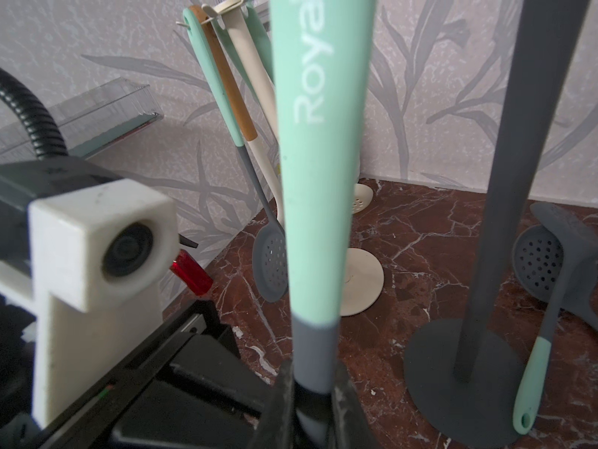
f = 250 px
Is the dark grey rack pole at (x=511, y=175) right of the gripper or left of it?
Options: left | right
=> right
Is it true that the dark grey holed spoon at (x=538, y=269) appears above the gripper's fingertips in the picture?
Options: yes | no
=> yes
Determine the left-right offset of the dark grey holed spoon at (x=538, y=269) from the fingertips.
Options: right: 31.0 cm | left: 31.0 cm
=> right: 31.0 cm
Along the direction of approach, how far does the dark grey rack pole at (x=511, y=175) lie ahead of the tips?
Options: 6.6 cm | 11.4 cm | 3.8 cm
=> 6.6 cm
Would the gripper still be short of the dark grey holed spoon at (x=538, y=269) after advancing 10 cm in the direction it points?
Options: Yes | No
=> Yes
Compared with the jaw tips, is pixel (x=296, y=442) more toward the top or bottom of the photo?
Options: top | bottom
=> bottom
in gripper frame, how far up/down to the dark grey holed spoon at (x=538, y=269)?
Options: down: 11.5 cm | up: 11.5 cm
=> down: 11.5 cm
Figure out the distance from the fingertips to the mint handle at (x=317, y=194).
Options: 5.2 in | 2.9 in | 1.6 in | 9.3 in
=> 2.9 in
